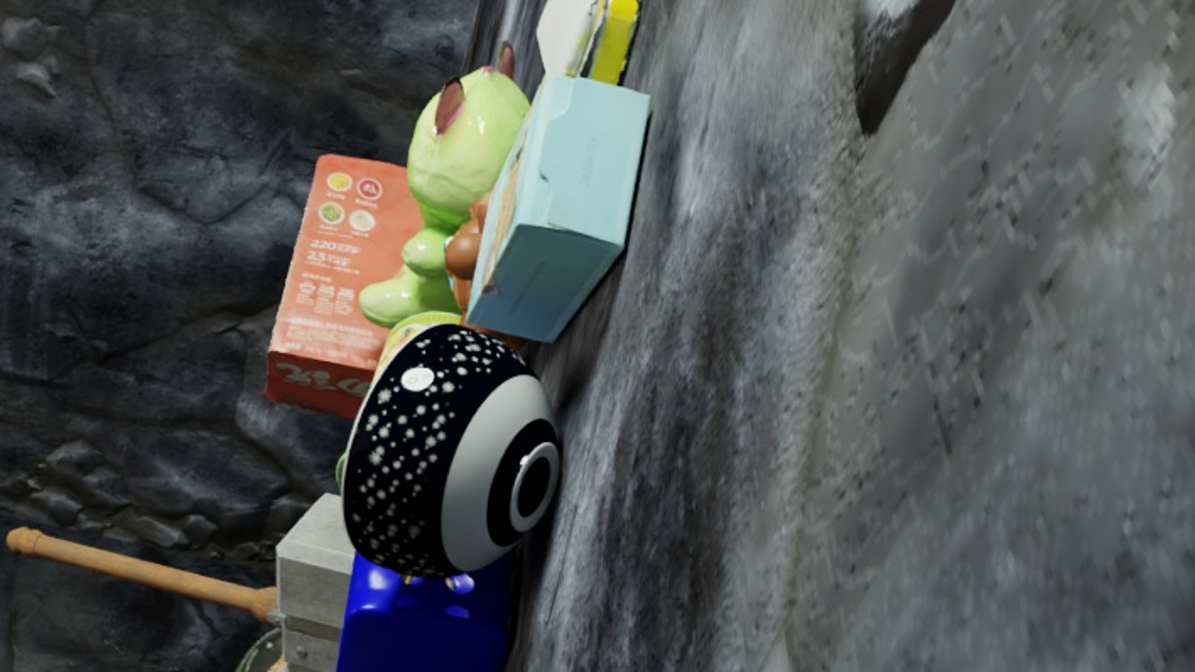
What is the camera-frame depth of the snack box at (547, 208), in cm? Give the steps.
Edge pixels: (588, 79), (533, 342)
Physical size across the view ≈ 13.1 cm
Size in the image = √((588 - 533)² + (342 - 79)²) = 269 px
Focal length ≈ 1550 px
Distance = focal length × physical size / size in the image = 1550 × 13.1 / 269 = 75.5 cm
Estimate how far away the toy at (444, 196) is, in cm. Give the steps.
Edge pixels: (483, 67), (392, 328)
Physical size across the view ≈ 20.0 cm
Size in the image = √((483 - 392)² + (328 - 67)²) = 276 px
Distance = focal length × physical size / size in the image = 1550 × 20.0 / 276 = 112.3 cm
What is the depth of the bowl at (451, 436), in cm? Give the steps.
Edge pixels: (451, 323), (451, 577)
Physical size across the view ≈ 11.7 cm
Size in the image = 577 - 323 = 254 px
Distance = focal length × physical size / size in the image = 1550 × 11.7 / 254 = 71.4 cm
